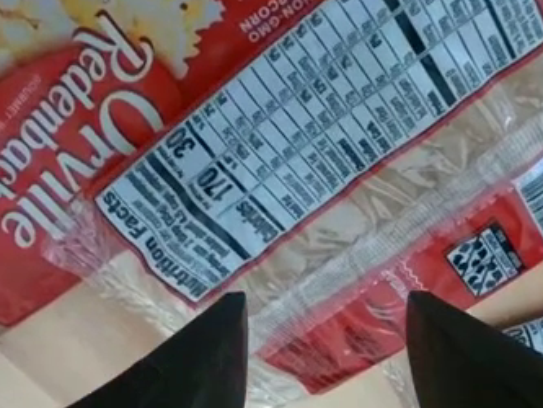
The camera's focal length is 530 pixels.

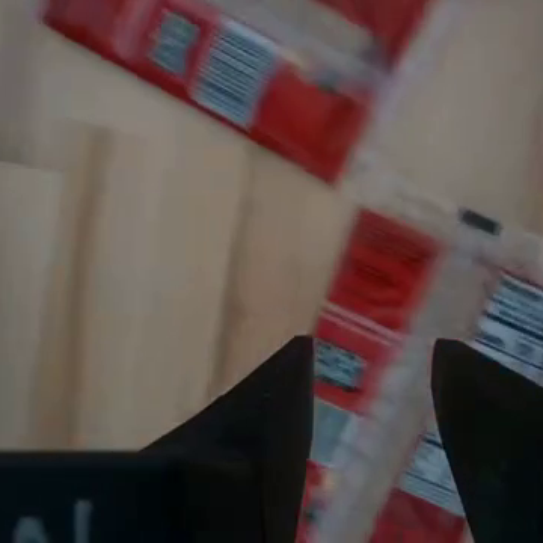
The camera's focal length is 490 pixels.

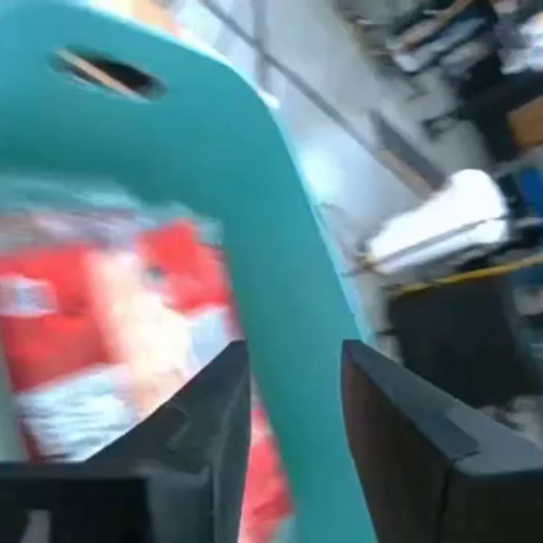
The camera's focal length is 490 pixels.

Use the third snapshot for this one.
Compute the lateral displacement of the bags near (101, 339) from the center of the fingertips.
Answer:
left by 7.4 cm
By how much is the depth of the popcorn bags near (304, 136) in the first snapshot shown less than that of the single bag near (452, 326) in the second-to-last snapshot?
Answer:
9.3 cm
